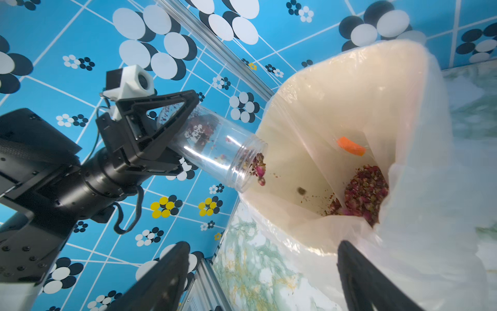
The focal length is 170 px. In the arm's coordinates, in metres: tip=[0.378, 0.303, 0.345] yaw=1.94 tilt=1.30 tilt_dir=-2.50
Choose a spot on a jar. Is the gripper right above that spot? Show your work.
Jar: pixel (215, 150)
Going straight down, the gripper lands at: (328, 272)
Gap right in the picture ~ -0.062 m
Gap up in the picture ~ 0.103 m
Picture right, in the arm's axes = (cos(yaw), sin(yaw)) = (cos(1.94), sin(1.94)) = (-0.361, 0.933)
Picture up, in the arm's axes = (-sin(yaw), cos(yaw)) = (-0.933, -0.361)
Move = gap right * picture right + gap up * picture up = -0.062 * (-0.361, 0.933) + 0.103 * (-0.933, -0.361) = (-0.074, -0.095) m
Target = tip + move = (0.378, 0.303) + (-0.074, -0.095) = (0.304, 0.208) m
Distance to move = sqrt((-0.074)**2 + (-0.095)**2) = 0.120 m
Lined up (within 0.02 m)? 0.120 >= 0.02, so no
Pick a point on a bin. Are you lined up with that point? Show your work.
Bin: pixel (322, 89)
Going straight down, the gripper lands at: (328, 272)
Gap right in the picture ~ 0.045 m (as if seen from straight overhead; perspective puts the point's pixel left of the landing spot)
Gap up in the picture ~ 0.219 m
Picture right, in the arm's axes = (cos(yaw), sin(yaw)) = (cos(1.94), sin(1.94)) = (-0.361, 0.933)
Picture up, in the arm's axes = (-sin(yaw), cos(yaw)) = (-0.933, -0.361)
Move = gap right * picture right + gap up * picture up = 0.045 * (-0.361, 0.933) + 0.219 * (-0.933, -0.361) = (-0.221, -0.037) m
Target = tip + move = (0.378, 0.303) + (-0.221, -0.037) = (0.157, 0.266) m
Distance to move = sqrt((-0.221)**2 + (-0.037)**2) = 0.224 m
Lined up (within 0.02 m)? 0.224 >= 0.02, so no
